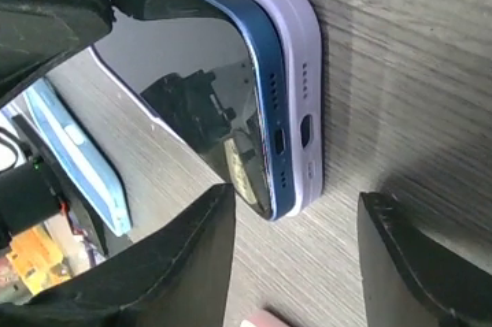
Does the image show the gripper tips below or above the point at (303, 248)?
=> Above.
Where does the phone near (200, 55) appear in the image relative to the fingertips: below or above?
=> Above.
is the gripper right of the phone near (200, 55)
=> Yes.
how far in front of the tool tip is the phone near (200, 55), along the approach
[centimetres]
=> 3.5
